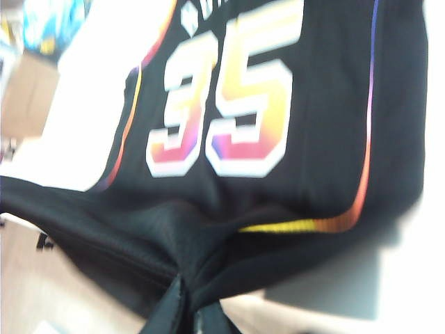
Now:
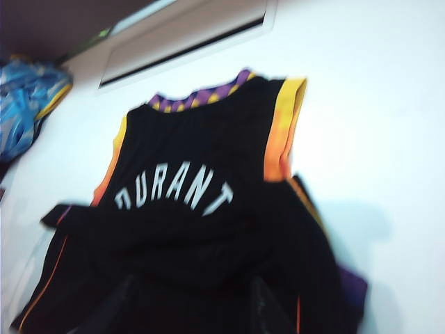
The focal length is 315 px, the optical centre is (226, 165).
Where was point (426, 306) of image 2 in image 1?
out of view
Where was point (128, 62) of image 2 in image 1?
out of view
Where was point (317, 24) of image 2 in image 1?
out of view
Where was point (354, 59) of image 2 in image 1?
out of view
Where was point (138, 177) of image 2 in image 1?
out of view
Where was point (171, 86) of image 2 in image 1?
out of view
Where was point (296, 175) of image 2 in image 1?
out of view
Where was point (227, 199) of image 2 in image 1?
out of view
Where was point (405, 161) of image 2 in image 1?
out of view
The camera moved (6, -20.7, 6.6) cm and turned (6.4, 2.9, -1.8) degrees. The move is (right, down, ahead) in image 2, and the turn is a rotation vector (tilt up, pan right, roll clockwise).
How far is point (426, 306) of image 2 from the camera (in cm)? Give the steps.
Match in image 1: out of view, so can't triangulate
Estimated depth ≈ 18.8 cm
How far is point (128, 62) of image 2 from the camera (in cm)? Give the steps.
Match in image 1: out of view, so can't triangulate
Estimated depth ≈ 57.6 cm
